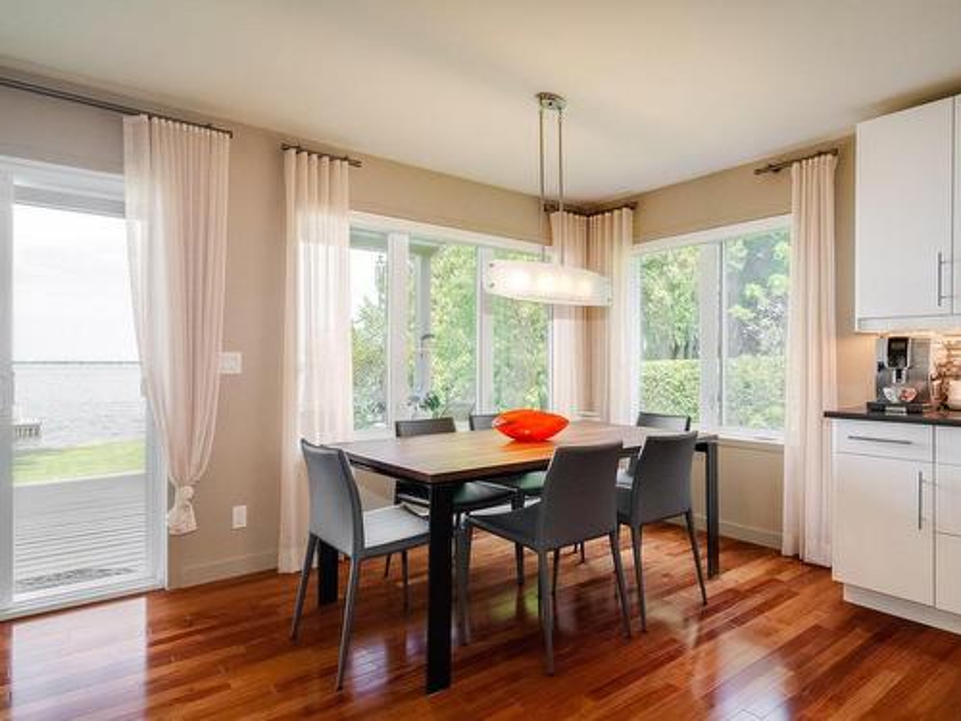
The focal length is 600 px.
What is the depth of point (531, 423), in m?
3.057
